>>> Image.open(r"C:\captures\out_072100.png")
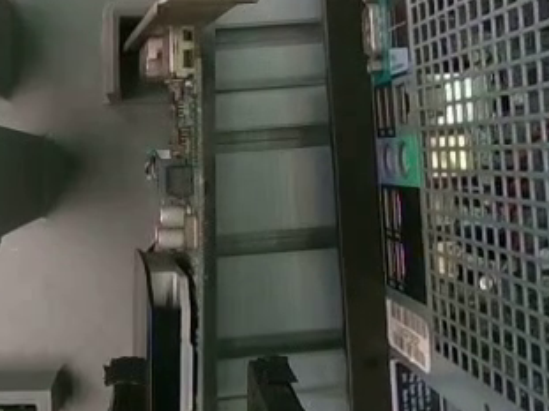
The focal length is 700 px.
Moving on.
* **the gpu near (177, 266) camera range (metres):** 0.19
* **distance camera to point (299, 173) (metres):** 0.27
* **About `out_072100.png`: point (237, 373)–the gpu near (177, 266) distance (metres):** 0.10
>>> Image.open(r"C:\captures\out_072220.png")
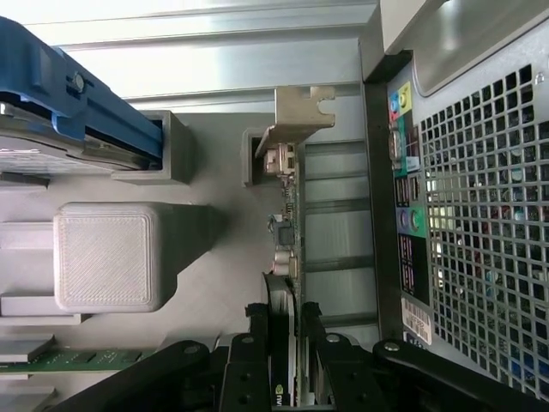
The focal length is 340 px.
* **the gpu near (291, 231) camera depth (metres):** 0.16
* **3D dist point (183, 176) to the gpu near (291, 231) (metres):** 0.09
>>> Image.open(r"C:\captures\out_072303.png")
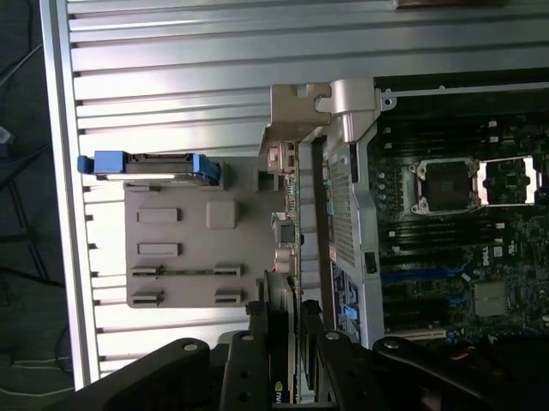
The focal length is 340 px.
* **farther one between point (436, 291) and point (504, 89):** point (436, 291)
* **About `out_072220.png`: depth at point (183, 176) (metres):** 0.21
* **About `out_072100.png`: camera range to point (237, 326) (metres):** 0.27
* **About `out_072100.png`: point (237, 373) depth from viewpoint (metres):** 0.27
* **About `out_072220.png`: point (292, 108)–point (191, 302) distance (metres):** 0.16
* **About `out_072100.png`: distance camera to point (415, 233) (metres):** 0.23
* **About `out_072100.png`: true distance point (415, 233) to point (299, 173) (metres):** 0.06
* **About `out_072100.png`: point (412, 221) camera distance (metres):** 0.23
